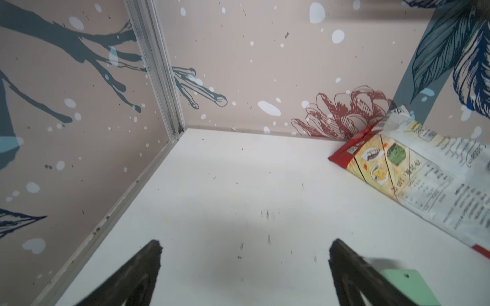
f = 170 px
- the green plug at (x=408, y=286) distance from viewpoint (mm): 183
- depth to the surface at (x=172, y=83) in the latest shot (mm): 454
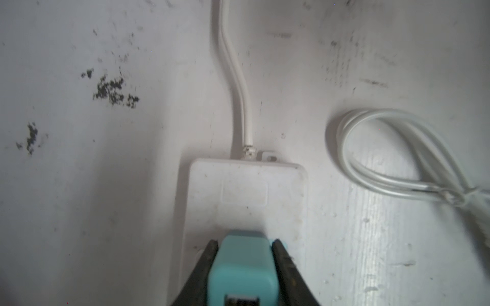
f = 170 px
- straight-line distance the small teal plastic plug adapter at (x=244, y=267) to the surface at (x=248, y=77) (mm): 130
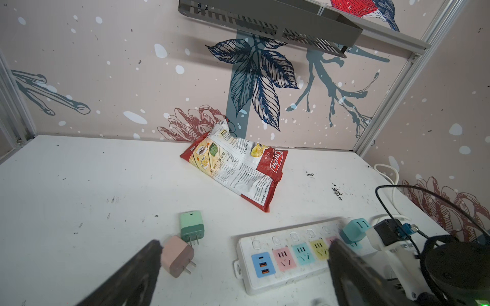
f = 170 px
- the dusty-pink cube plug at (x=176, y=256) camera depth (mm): 275
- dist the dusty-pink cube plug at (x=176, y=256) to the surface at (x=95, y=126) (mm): 474
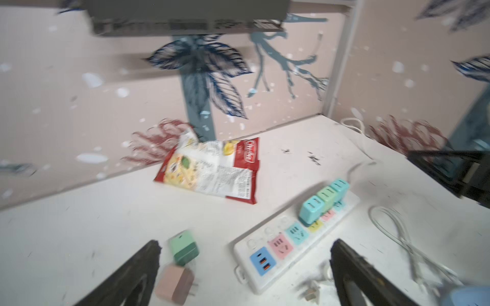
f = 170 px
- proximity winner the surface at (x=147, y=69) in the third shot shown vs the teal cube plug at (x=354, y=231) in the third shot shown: teal cube plug at (x=354, y=231) in the third shot shown
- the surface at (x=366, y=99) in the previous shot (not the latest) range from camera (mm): 701
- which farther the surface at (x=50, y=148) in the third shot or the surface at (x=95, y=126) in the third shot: surface at (x=95, y=126) in the third shot
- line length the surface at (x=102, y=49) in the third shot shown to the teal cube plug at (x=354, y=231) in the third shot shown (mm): 700
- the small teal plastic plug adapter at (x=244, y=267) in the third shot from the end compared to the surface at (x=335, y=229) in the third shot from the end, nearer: small teal plastic plug adapter at (x=244, y=267) in the third shot from the end
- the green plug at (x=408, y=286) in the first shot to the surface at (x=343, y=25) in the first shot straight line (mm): 396
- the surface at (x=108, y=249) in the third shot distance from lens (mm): 286
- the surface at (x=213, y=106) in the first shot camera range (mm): 478
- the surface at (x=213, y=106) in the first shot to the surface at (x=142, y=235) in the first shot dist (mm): 328
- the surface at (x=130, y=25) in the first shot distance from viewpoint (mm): 353
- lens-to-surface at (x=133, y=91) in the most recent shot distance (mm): 467
